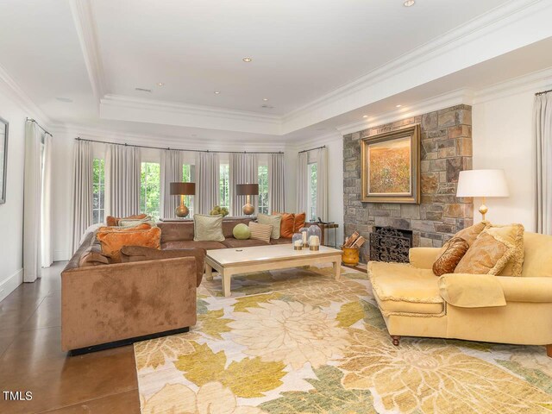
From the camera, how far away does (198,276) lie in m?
2.86

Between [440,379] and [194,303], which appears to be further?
[194,303]

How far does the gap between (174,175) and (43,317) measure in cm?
452

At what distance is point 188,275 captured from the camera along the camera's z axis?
2758 mm

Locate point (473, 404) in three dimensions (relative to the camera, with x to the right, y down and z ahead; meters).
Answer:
(1.11, 1.11, 1.83)

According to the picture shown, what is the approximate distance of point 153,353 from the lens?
2449 millimetres

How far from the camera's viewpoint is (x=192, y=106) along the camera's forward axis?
6105 mm

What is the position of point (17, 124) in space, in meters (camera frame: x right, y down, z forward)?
(-3.38, -1.08, 4.25)

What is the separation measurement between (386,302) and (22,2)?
347cm

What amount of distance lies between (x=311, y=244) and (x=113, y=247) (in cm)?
257

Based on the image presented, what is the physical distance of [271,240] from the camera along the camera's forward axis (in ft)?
18.6

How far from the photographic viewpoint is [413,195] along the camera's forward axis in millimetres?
4785

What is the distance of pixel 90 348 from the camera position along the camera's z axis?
2471 millimetres

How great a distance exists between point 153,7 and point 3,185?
272cm

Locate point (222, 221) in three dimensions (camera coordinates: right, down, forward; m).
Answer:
(-0.96, 0.26, 5.85)

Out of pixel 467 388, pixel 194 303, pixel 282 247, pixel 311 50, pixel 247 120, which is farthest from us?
pixel 247 120

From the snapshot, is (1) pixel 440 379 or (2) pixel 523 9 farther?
(2) pixel 523 9

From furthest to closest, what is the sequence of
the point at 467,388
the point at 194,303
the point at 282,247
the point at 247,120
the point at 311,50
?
1. the point at 247,120
2. the point at 282,247
3. the point at 311,50
4. the point at 194,303
5. the point at 467,388

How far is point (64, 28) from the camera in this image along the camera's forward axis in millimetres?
2689

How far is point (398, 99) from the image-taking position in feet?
14.9

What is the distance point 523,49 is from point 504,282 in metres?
2.26

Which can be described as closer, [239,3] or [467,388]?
[467,388]

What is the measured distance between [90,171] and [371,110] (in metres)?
5.36
